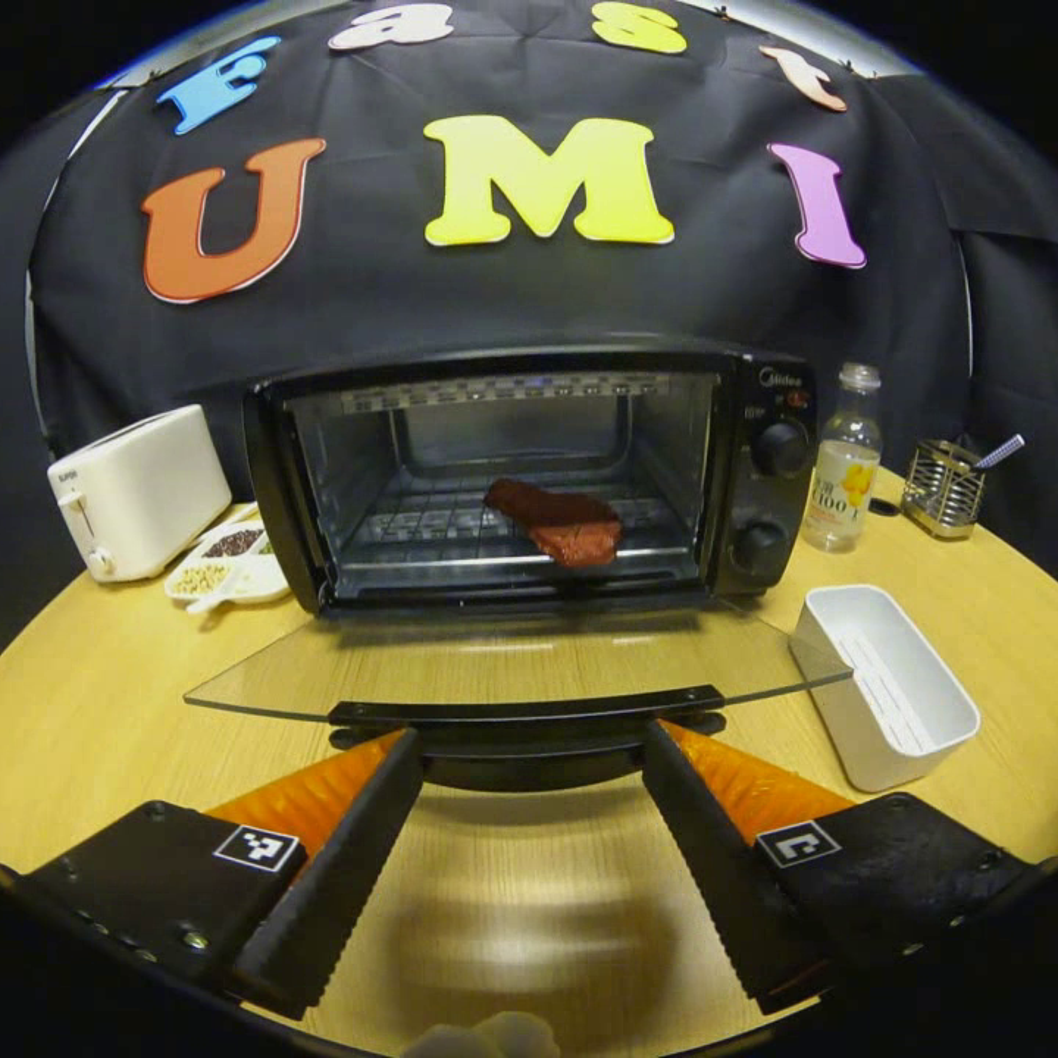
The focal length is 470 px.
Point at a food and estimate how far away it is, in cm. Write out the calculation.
Position in the image: (570, 523)
Edges: (508, 516), (618, 540)
Size in the image = sqrt((618 - 508)^2 + (540 - 516)^2) = 113 px
Physical size: about 7.4 cm
Depth = focal length * physical size / size in the image = 470 * 7.4 / 113 = 30.8 cm
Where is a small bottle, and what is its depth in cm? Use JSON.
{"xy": [851, 431], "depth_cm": 31.5}
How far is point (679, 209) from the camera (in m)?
0.484
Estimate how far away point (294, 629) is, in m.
0.311
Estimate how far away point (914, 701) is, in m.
0.189
